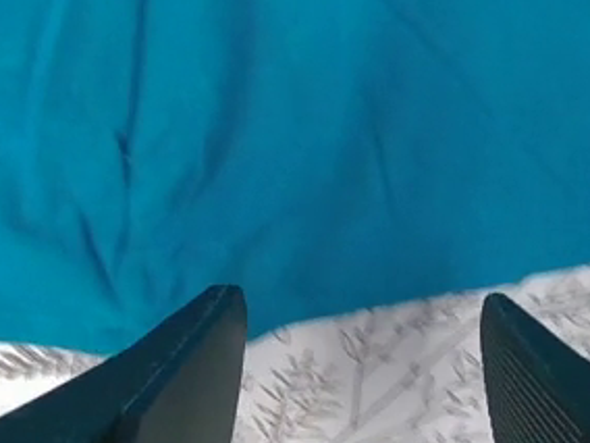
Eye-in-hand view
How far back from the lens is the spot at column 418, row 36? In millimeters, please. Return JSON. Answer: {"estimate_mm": 147}
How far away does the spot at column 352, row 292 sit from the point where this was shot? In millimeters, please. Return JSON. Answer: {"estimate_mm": 177}
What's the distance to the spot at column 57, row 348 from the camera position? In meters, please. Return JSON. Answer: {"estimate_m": 0.193}
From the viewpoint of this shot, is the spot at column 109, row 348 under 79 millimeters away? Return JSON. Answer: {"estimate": false}
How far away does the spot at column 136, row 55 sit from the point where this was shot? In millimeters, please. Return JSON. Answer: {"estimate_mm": 153}
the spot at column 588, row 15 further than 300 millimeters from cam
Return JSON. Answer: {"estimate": false}
